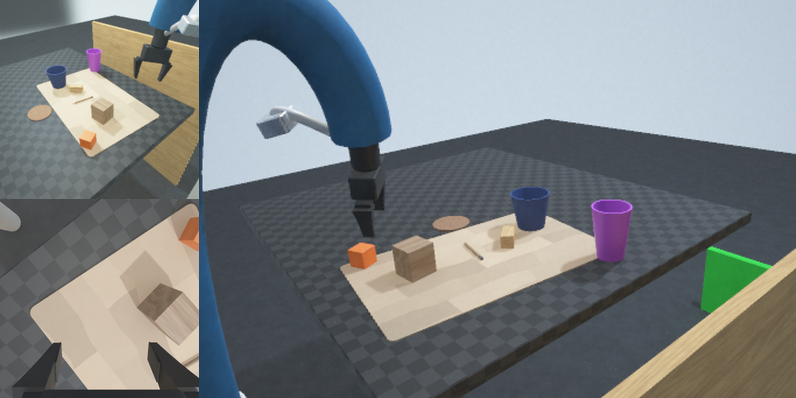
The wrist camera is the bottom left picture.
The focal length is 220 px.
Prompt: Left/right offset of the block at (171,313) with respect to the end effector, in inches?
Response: Right: 3.8 in.

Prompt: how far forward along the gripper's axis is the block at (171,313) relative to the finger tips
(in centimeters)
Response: About 12.0 cm.

